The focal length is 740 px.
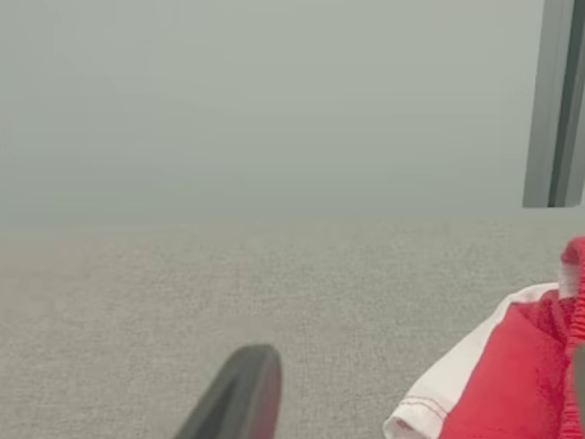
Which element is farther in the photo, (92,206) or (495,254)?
(92,206)

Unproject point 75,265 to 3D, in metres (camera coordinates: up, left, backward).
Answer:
(-0.026, 0.112, -0.416)

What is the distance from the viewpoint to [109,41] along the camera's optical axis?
71.4 centimetres

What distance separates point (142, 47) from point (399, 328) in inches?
18.49

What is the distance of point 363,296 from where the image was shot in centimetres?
35.9

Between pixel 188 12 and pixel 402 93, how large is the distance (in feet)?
0.67

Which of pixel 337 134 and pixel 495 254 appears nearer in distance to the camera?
pixel 495 254

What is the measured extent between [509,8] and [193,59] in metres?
0.29

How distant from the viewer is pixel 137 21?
2.315 feet

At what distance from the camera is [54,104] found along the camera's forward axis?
737 millimetres

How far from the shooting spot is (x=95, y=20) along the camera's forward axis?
707mm

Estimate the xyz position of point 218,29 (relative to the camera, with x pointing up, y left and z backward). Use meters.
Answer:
(0.166, 0.062, -0.707)

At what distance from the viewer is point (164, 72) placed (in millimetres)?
723

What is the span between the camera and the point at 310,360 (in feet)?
1.02

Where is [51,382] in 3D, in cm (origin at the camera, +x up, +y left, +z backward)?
(-6.6, 9.5, -31.3)

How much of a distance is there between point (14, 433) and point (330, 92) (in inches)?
19.88

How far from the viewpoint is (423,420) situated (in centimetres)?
25.2

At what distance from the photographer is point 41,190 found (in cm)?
77.1

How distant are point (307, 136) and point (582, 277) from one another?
501 millimetres

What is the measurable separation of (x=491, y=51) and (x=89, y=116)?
1.240ft
